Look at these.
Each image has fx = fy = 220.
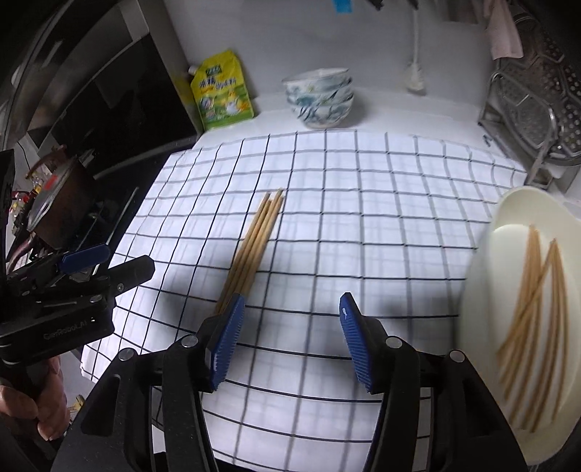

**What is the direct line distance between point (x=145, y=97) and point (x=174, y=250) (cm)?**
Roughly 37.8 cm

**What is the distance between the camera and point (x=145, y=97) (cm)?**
Roughly 32.8 cm

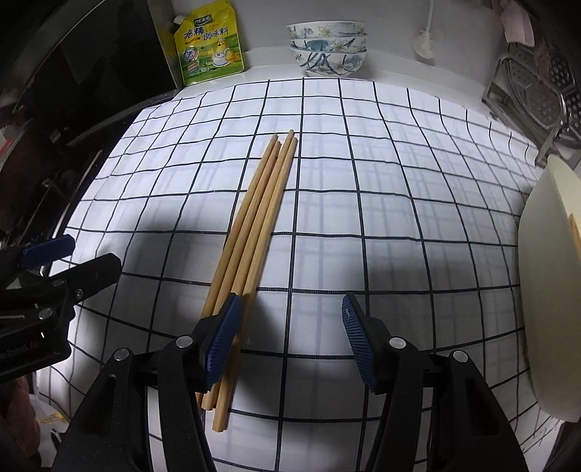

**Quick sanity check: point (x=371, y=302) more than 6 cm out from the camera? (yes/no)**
Yes

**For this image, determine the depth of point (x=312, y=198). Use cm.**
Roughly 16.4 cm

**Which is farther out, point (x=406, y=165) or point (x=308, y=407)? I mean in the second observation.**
Point (x=406, y=165)

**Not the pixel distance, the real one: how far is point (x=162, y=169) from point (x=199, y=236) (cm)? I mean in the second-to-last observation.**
Roughly 22.2 cm

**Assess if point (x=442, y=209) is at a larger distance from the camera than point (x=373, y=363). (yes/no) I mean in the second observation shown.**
Yes

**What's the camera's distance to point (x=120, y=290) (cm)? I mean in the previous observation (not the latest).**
Roughly 10.4 cm

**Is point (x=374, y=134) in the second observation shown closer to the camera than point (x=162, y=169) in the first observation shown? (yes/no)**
Yes

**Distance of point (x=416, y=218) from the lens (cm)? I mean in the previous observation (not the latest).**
Roughly 23.1 cm

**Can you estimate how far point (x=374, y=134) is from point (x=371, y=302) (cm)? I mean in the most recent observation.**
Roughly 17.1 cm

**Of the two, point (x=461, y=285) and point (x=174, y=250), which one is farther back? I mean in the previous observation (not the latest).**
Point (x=174, y=250)

